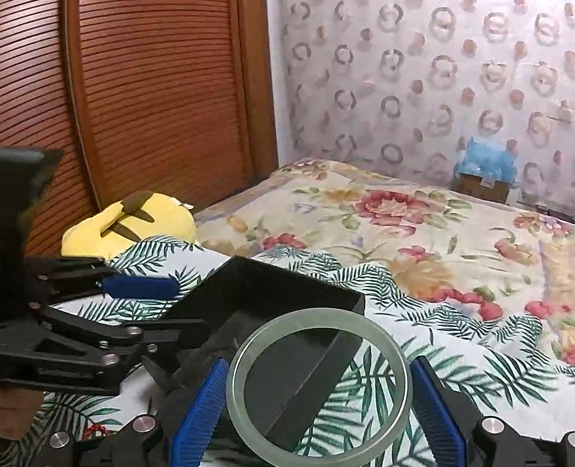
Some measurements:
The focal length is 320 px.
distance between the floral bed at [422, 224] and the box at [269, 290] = 86.3 centimetres.
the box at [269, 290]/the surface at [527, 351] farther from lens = The surface at [527, 351].
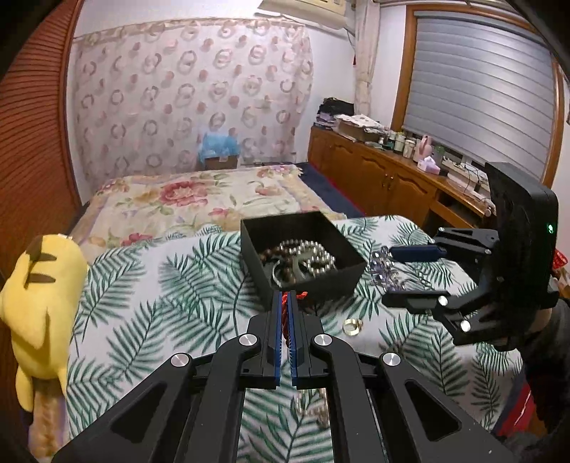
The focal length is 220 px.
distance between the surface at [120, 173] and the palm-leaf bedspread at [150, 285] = 200.6 centimetres.
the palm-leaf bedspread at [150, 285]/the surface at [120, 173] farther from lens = The surface at [120, 173].
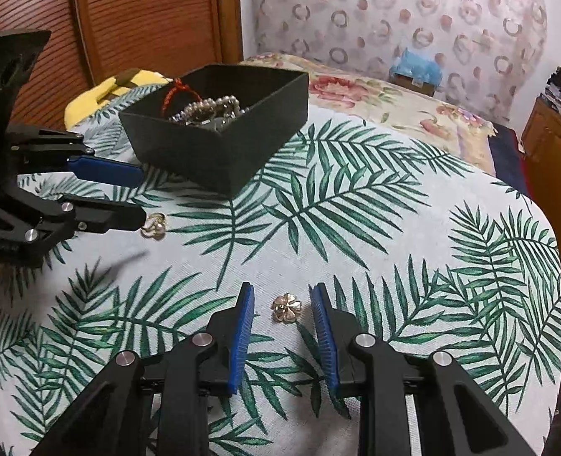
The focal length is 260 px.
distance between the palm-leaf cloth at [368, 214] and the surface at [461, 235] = 7.5 centimetres.
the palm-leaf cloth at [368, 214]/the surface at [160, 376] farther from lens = The palm-leaf cloth at [368, 214].
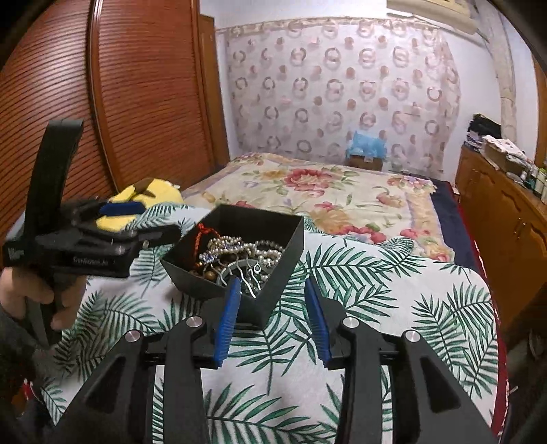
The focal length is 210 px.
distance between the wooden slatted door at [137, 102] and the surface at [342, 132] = 172.0 centimetres.
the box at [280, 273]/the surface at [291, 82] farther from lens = The surface at [291, 82].
